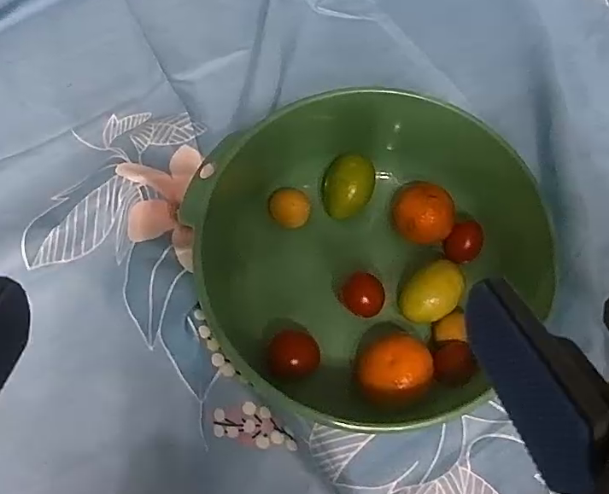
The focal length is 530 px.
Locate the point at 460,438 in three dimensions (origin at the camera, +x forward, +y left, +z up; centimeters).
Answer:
(30.6, -9.9, -12.5)

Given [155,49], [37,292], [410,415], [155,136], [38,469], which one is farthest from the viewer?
[155,49]

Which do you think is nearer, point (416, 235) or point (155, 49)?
point (416, 235)

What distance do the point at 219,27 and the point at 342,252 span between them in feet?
0.753

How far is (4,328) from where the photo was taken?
0.095m

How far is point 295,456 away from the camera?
27.6 cm

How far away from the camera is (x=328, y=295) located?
1.127ft

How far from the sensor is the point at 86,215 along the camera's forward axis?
330 millimetres

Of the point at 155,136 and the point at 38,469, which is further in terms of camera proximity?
the point at 155,136

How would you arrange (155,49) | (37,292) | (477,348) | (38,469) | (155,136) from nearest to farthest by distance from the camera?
1. (477,348)
2. (38,469)
3. (37,292)
4. (155,136)
5. (155,49)

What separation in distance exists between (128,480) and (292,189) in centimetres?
22.1

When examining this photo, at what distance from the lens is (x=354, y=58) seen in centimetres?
42.1

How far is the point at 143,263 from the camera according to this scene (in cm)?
32.1

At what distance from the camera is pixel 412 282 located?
0.321 m

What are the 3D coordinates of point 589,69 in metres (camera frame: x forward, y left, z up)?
(0.440, -0.286, 0.158)

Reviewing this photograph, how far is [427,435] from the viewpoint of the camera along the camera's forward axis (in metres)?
0.308

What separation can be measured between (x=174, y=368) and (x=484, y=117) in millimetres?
304

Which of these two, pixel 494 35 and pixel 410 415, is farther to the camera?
pixel 494 35

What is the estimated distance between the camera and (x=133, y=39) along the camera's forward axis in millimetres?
415

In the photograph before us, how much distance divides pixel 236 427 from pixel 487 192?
21.2 centimetres

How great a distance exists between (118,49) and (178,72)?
6.7cm

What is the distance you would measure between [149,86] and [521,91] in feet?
1.047

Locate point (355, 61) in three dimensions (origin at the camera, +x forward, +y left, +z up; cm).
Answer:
(42.0, -4.5, 15.5)
